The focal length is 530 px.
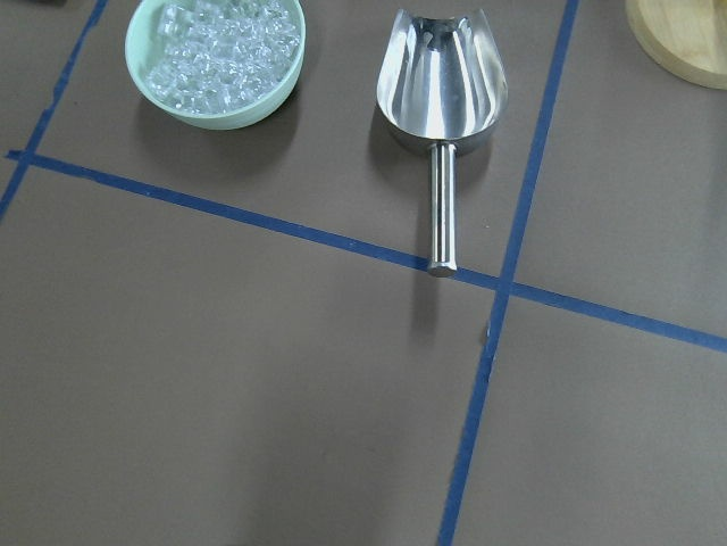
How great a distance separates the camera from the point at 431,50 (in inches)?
16.39

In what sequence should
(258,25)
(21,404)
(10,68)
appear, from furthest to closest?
(10,68)
(258,25)
(21,404)

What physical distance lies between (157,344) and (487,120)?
29.8 centimetres

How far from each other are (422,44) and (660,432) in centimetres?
33.7

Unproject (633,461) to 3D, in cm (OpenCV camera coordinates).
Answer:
(18.4, 13.0, 36.0)

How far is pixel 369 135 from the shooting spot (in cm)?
42.9

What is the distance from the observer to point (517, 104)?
430 mm

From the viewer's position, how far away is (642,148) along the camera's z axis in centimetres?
41.6

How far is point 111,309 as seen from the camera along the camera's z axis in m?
0.401

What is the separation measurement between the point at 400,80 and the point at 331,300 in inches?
7.06

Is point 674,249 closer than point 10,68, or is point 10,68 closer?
point 674,249

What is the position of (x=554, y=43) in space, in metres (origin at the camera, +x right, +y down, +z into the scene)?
(0.160, -0.192, 0.443)

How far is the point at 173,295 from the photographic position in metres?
0.402

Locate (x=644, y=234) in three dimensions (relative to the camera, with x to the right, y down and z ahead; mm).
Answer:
(213, -28, 399)

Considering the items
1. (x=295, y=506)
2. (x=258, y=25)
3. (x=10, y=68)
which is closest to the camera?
(x=295, y=506)

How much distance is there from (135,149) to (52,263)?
11.2 centimetres

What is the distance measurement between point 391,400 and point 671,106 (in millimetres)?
326

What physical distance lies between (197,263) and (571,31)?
0.366m

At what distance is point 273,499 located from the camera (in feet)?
1.193

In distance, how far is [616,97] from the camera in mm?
428

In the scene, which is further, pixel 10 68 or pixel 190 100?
pixel 10 68

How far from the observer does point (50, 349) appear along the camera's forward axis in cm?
39.6
